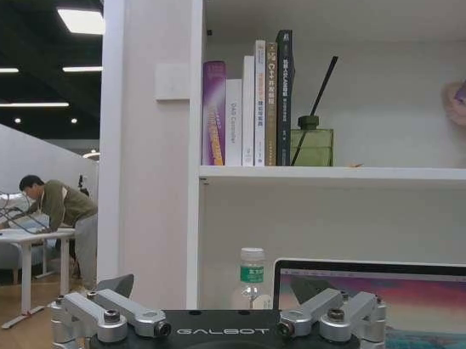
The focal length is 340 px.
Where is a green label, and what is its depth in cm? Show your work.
Pixel: (251, 273)
Opposite edges: (241, 274), (263, 274)
Span in pixels = 263 - 241 = 22 px
Actual span ≈ 3.8 cm
Depth = focal length * actual span / span in pixels = 340 * 3.8 / 22 = 58.7 cm
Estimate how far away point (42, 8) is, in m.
4.891
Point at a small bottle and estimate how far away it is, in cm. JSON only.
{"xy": [251, 295], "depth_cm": 56.5}
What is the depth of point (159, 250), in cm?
82.3
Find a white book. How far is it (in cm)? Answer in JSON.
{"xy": [234, 121], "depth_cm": 62.0}
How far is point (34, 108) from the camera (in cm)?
658.6
